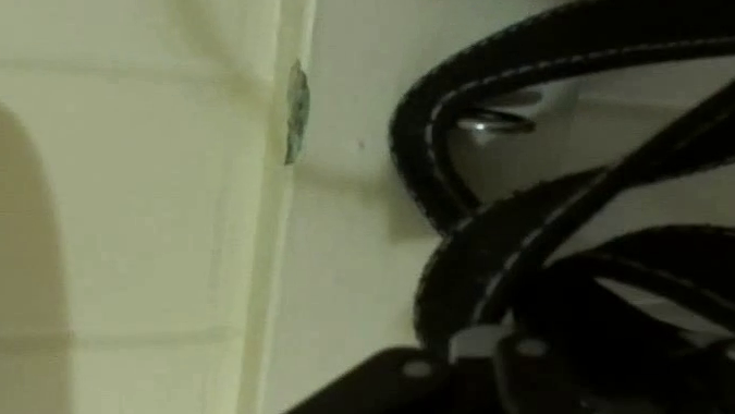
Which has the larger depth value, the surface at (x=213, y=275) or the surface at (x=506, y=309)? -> surface at (x=213, y=275)
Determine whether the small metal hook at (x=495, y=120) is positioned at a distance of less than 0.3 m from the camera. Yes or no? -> Yes.
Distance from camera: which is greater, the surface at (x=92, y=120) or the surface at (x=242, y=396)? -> surface at (x=242, y=396)
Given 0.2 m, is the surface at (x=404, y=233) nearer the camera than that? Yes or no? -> No.
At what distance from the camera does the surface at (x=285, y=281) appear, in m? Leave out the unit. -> 0.232
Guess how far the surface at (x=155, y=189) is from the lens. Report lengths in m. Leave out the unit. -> 0.232
